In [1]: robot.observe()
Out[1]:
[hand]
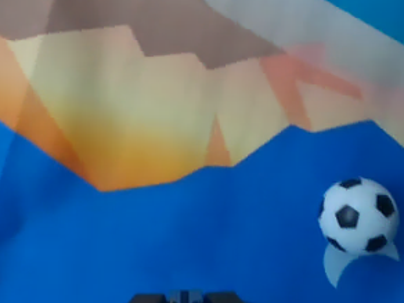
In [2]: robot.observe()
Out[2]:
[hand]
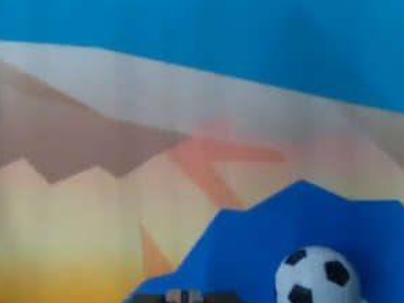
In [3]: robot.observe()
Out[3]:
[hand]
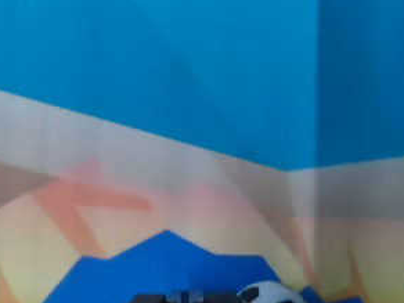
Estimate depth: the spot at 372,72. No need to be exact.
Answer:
28 centimetres
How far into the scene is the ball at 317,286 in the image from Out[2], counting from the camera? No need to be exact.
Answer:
25 centimetres
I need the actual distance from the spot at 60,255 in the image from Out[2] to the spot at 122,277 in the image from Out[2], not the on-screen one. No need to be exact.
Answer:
3 centimetres
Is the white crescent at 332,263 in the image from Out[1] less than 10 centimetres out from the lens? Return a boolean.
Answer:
False
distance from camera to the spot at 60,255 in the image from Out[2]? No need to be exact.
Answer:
28 centimetres
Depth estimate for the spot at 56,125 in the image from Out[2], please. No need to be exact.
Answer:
29 centimetres
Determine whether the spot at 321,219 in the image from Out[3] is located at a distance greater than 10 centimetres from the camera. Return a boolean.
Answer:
True
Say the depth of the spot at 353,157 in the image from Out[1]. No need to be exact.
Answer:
31 centimetres
